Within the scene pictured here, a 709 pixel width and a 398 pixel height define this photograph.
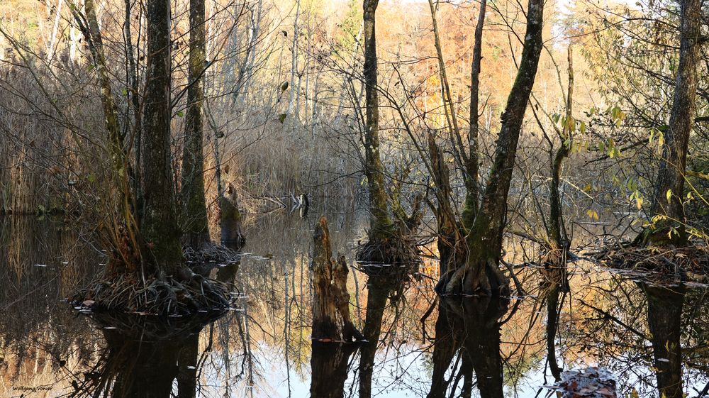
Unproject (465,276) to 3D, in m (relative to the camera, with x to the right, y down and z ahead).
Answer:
(1.34, 0.94, 8.51)

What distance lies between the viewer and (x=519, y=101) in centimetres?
802

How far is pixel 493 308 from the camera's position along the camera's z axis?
7715mm

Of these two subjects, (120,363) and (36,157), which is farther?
(36,157)

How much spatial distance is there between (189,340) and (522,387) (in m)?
2.75

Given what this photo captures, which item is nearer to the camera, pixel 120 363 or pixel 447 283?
pixel 120 363

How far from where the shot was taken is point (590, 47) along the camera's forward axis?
640 inches

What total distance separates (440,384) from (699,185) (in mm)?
8375

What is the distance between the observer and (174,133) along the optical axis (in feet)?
50.0

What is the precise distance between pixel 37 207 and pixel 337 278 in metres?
14.0

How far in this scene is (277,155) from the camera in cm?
2155

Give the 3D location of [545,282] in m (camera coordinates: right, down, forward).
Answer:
(2.69, 1.17, 9.91)

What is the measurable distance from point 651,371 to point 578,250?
832 cm

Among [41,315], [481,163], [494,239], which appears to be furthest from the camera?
[481,163]

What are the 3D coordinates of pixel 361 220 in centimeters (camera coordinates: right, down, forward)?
(21, 66, 2184)

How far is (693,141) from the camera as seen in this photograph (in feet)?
39.4

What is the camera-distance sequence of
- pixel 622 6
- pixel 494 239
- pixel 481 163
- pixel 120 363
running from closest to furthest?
pixel 120 363 → pixel 494 239 → pixel 481 163 → pixel 622 6

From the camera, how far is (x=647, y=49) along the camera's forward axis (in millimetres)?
12680

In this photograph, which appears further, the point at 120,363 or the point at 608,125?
the point at 608,125

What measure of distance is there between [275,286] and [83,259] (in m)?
3.69

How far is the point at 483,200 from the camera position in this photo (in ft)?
27.2

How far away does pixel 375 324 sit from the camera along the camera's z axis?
7023 mm

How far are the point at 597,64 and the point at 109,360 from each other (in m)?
13.2
